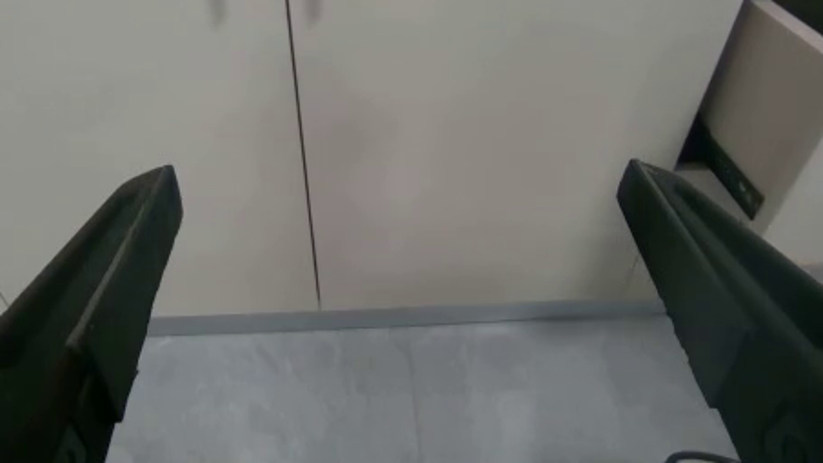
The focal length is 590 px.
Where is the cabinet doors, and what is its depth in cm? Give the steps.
Location: (324, 59)
Endpoints: (298, 91), (704, 91)
Size in pixels = 704 - 298 = 406 px
True size: about 38.7 cm
Depth = focal length * true size / size in pixels = 590 * 38.7 / 406 = 56.2 cm
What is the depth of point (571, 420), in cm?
74.7
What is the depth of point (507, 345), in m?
0.828
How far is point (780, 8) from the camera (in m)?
0.502
